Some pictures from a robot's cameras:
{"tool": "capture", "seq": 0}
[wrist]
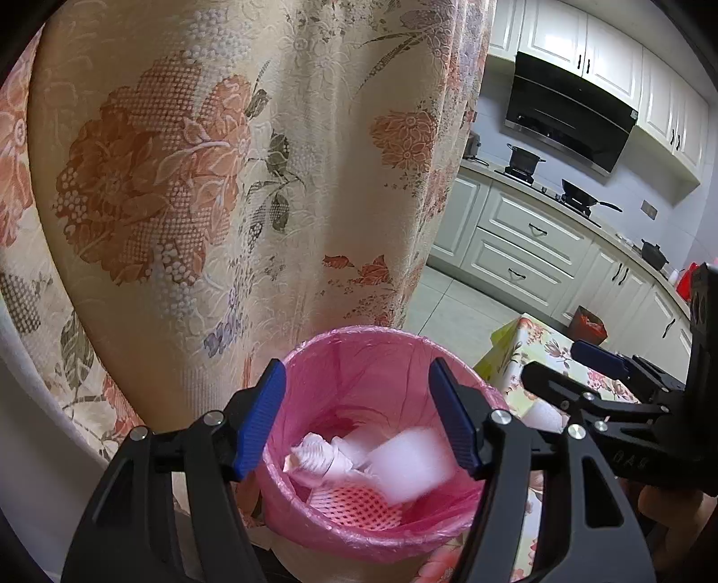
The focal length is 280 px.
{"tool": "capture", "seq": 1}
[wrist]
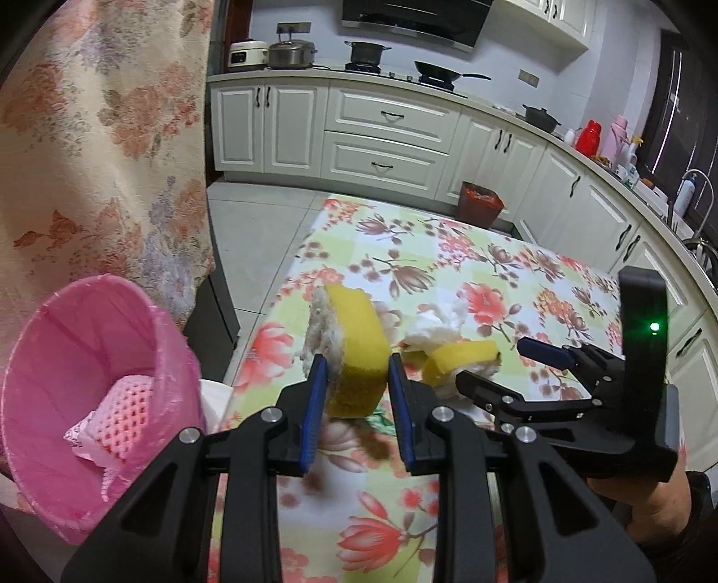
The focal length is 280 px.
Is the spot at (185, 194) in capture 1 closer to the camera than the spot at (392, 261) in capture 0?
no

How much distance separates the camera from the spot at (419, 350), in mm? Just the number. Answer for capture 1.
274

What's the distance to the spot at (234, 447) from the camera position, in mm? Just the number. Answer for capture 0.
66

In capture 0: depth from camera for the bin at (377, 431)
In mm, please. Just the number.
400

